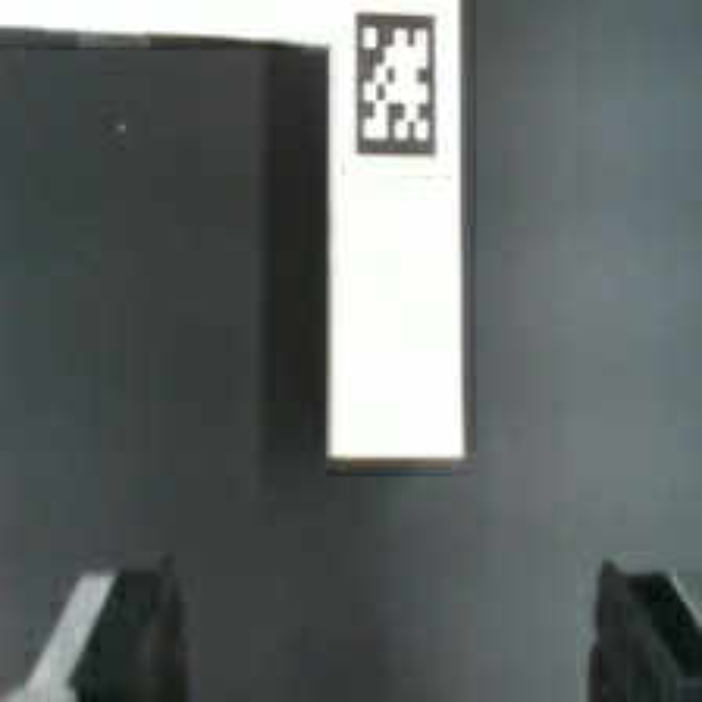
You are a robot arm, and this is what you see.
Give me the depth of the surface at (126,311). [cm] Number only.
13.8
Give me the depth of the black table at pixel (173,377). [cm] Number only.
13.8
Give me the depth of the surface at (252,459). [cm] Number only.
13.8
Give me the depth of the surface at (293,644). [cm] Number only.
13.7
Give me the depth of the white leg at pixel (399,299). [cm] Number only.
11.4
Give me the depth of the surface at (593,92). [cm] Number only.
15.3
